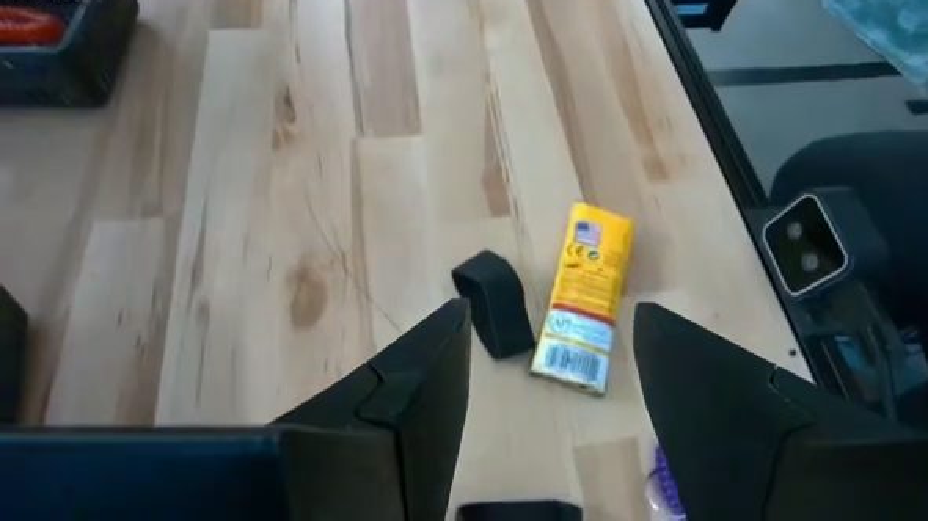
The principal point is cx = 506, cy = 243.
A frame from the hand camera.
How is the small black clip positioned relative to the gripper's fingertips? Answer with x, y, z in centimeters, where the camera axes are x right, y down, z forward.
[-1.5, 0.9, 13.1]
